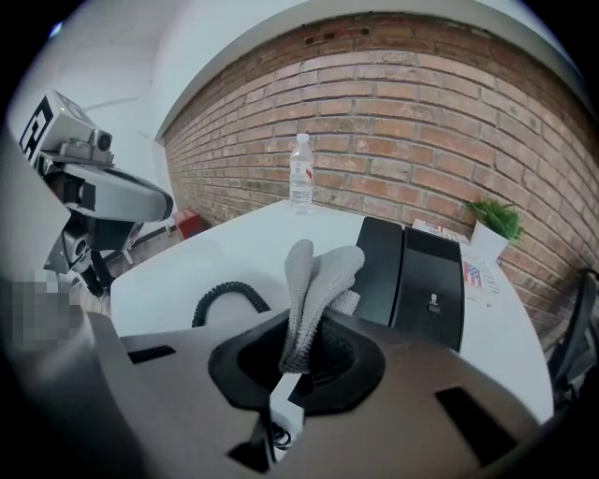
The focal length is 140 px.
* **the cloth located at x=314, y=281 vs point x=211, y=184 closest:** cloth located at x=314, y=281
* **point x=326, y=224-point x=269, y=134 closer to camera:** point x=326, y=224
* **camera-to-point x=315, y=194 distance (cm):** 50.6
* **range to point x=358, y=179 (cm):** 40.3
* **sensor-to-point x=279, y=266 distance (cm):** 23.4
* **point x=329, y=177 range from camera (cm):** 45.2
